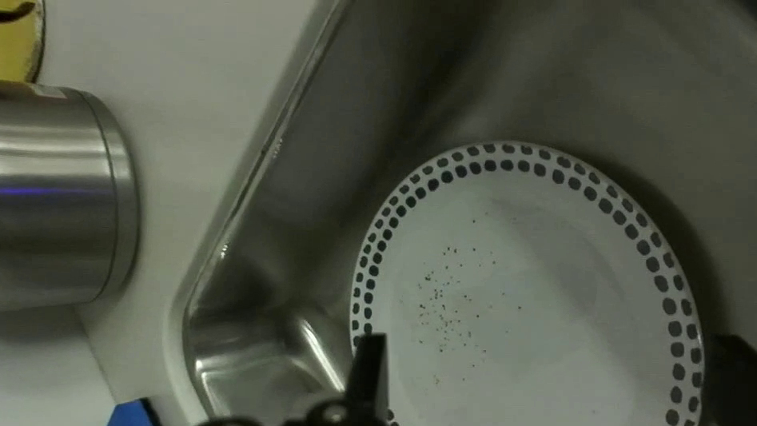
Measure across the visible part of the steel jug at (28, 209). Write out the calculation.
Real span ≈ 15.7 cm
Edges: (28, 84), (28, 307)
Span in the image = 307 − 84 = 223 px
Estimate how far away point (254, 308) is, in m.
0.47
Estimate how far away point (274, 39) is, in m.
0.34
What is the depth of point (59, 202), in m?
0.39
